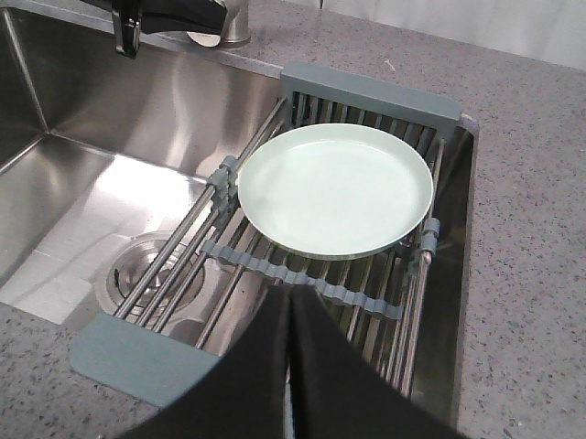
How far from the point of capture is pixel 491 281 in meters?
0.304

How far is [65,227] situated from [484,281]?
46.4 cm

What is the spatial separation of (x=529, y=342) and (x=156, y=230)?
1.362 feet

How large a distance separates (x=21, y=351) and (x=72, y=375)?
1.41 inches

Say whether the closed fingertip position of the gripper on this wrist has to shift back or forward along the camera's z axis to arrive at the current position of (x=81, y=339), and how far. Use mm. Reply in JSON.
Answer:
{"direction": "forward", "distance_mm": 123}

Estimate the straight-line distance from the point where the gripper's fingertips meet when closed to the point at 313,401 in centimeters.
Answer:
5.3

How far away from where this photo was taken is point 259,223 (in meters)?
0.391

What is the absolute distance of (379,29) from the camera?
583mm

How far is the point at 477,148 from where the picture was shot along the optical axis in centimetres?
41.4

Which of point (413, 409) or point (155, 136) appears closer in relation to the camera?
point (413, 409)

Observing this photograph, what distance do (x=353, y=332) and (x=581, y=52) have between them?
46.2 cm

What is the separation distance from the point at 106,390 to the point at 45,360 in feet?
0.136

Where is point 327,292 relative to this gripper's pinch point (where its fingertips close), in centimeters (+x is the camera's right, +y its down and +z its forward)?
(2.4, 3.0, 19.2)

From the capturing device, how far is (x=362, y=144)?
47.1 centimetres

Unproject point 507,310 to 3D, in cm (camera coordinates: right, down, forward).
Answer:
(13.5, 6.6, 28.8)

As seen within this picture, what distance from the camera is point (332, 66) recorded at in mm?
505

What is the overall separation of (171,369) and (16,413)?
0.084 metres

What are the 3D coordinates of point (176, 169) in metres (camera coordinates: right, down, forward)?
(-0.157, -0.048, 0.619)

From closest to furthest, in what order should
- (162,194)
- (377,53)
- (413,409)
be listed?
(413,409) < (377,53) < (162,194)

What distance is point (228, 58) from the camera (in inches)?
19.69

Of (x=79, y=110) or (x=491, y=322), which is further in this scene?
(x=79, y=110)

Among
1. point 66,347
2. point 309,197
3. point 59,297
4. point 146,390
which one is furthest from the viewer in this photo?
point 59,297

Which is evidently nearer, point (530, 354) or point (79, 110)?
point (530, 354)

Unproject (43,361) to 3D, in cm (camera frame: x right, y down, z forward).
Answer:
(-13.9, 8.8, 25.8)

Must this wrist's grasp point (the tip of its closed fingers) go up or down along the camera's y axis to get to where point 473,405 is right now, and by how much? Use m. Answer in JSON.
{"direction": "down", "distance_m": 0.077}

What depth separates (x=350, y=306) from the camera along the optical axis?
0.312 meters

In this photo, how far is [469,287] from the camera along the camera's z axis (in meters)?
0.298
